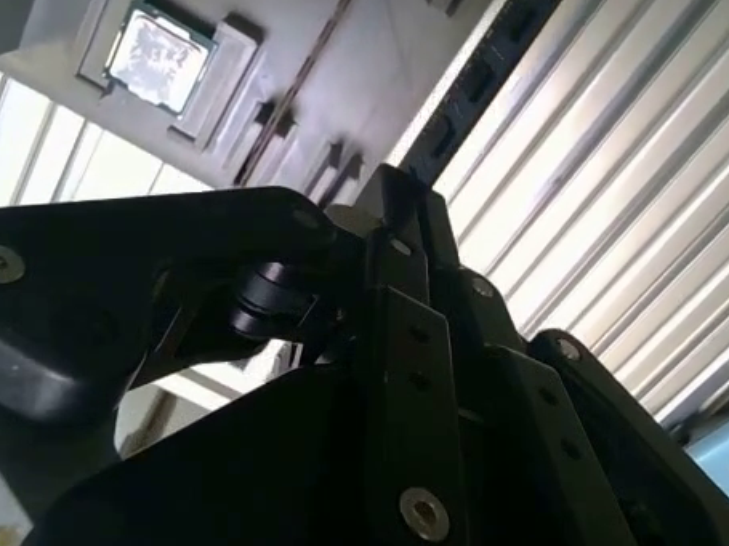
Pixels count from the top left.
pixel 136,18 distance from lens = 9.7 in
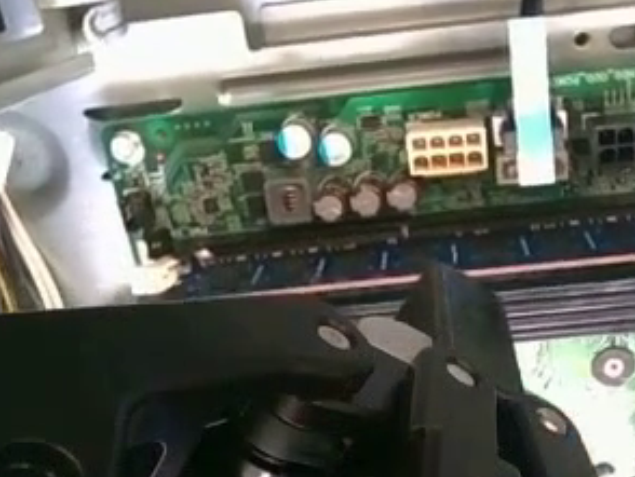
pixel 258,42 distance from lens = 8.8 in
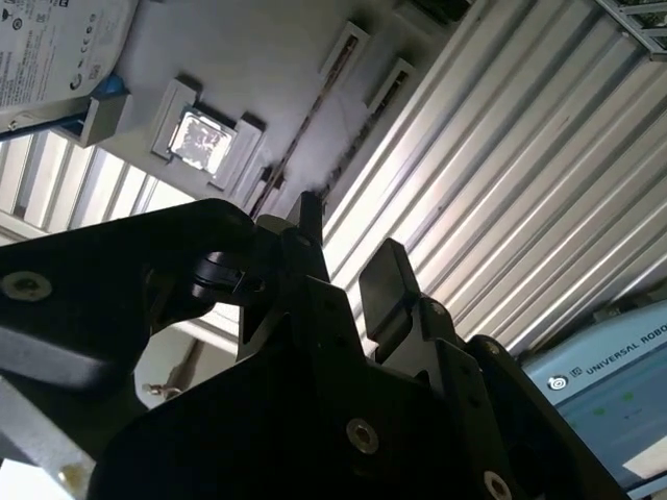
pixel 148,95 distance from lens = 10.6 in
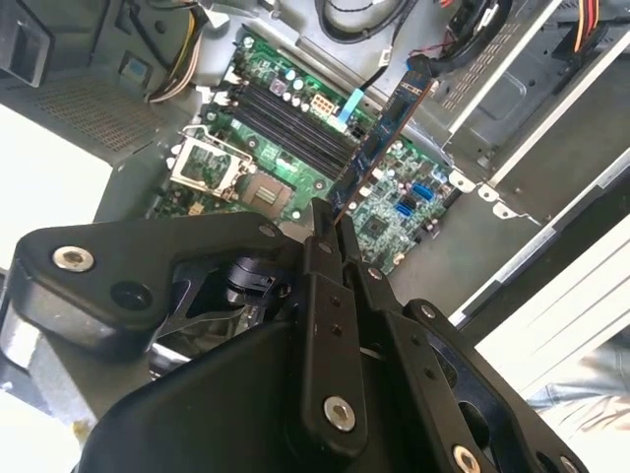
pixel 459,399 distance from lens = 3.9 in
